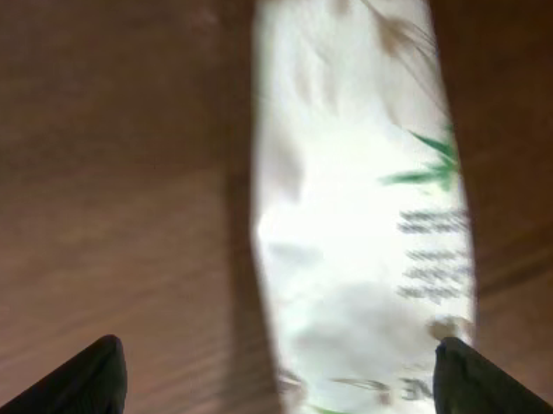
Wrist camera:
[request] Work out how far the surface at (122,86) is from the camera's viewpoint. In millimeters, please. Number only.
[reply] 153
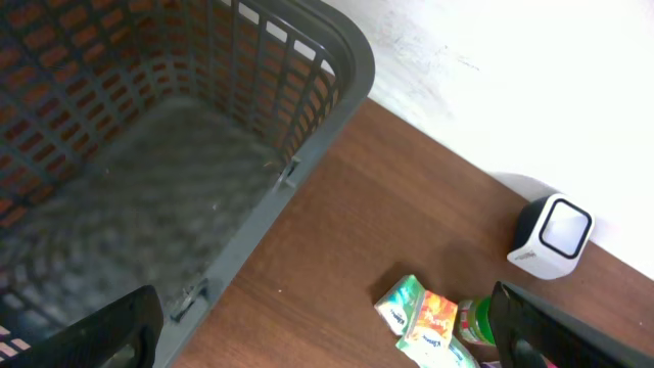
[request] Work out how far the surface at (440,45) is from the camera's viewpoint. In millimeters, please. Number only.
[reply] 493
